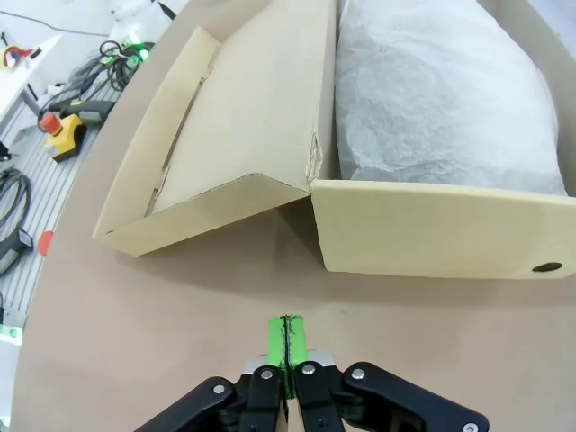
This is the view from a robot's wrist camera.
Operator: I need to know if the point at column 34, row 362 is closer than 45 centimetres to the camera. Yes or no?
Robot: yes
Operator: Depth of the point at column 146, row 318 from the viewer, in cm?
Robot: I'd estimate 25.8 centimetres.
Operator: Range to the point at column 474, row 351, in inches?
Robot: Its depth is about 7.9 inches.
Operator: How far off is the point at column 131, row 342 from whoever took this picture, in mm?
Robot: The point at column 131, row 342 sits about 250 millimetres away.
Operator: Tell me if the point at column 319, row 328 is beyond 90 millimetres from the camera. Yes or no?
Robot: yes
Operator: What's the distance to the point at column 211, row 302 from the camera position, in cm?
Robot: I'd say 25.6 centimetres.
